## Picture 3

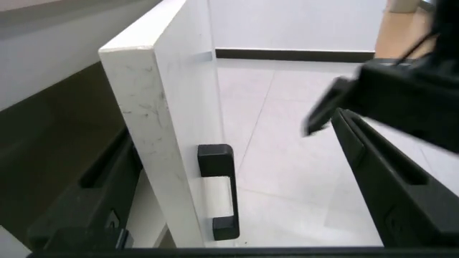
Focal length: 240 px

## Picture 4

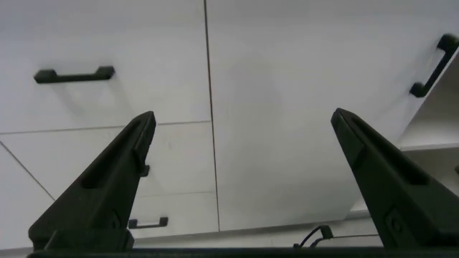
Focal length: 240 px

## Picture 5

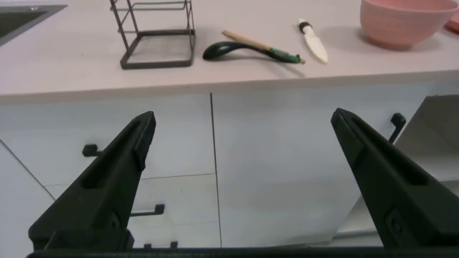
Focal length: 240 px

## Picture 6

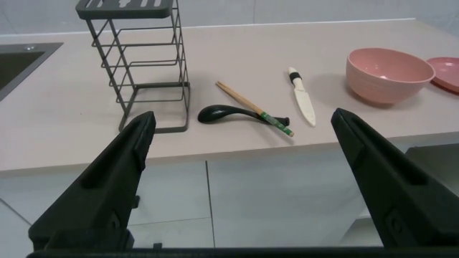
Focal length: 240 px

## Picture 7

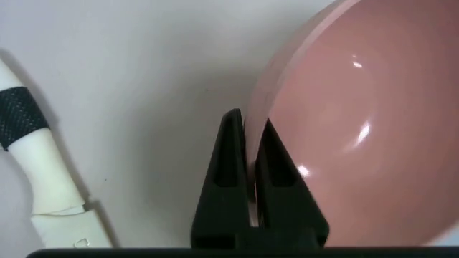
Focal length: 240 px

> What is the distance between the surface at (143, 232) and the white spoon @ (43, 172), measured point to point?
69 millimeters
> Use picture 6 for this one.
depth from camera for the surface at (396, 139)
395 millimeters
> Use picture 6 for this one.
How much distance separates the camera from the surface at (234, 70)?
569 millimeters
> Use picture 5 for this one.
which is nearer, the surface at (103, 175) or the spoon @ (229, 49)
the surface at (103, 175)
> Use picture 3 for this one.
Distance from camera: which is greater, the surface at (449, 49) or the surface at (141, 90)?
the surface at (449, 49)
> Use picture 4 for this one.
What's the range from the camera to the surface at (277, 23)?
310 millimeters
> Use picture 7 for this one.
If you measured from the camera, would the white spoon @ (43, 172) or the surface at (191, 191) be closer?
the white spoon @ (43, 172)
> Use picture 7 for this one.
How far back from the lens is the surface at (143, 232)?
151 millimeters
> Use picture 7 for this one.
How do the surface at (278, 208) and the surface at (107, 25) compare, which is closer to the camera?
the surface at (278, 208)
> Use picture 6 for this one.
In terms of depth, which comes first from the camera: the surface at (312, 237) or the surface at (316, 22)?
the surface at (312, 237)
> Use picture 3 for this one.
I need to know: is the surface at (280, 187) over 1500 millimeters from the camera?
no
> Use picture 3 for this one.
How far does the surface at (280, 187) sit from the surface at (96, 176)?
758 millimeters
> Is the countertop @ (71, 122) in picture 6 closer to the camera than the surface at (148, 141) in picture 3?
no
